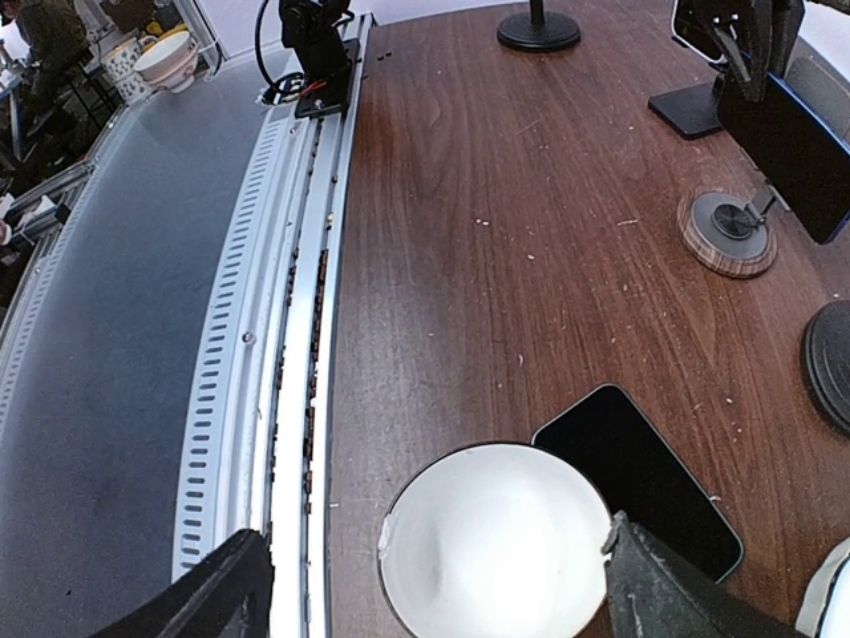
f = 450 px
Since the white bowl at (494, 537) won't move, the dark phone at (789, 142) must go to the left in the image to meet it.
Vertical direction in the photo, the white bowl at (494, 537) to the dark phone at (789, 142): up.
